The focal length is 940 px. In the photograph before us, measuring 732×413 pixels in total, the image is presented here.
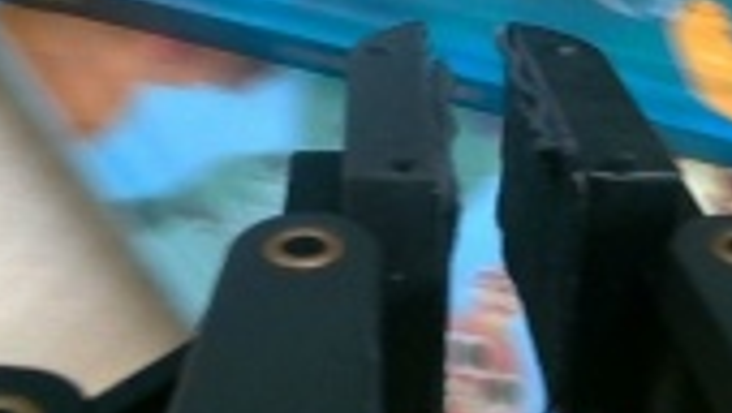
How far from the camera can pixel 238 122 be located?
0.129 metres

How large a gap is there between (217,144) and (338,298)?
0.065 meters

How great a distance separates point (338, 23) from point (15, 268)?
0.058 meters

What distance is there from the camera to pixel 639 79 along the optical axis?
0.439 ft

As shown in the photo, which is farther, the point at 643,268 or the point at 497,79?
the point at 497,79

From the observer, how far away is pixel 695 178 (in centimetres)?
14.1

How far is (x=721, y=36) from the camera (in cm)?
14.8

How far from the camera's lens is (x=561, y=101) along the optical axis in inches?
3.37

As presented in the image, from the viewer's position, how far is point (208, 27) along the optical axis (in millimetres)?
127

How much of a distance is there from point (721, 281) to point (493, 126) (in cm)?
6.4

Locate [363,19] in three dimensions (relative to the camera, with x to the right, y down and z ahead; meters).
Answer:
(0.000, -0.025, 0.121)

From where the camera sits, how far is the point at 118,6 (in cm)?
12.4

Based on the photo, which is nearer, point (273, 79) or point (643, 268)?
point (643, 268)

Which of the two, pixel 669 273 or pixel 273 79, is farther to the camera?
pixel 273 79

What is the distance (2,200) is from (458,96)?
2.69 inches

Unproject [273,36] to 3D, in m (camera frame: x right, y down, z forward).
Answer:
(-0.013, -0.024, 0.128)

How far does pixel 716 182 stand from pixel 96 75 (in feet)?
0.304

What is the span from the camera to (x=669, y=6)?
0.483 ft

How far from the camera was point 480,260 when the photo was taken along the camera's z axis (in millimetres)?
121

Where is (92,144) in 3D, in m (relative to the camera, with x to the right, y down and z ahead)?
(-0.036, -0.008, 0.122)
